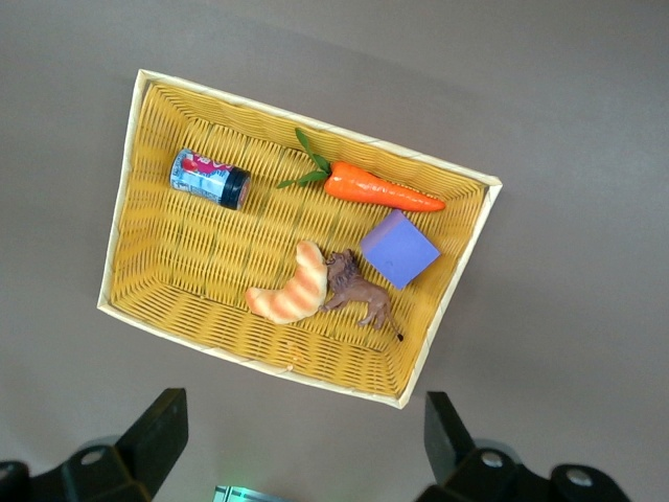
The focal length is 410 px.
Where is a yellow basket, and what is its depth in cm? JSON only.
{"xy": [208, 261], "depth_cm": 51.5}
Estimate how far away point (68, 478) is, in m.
0.098
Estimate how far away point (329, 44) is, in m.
0.447
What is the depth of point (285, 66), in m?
0.455
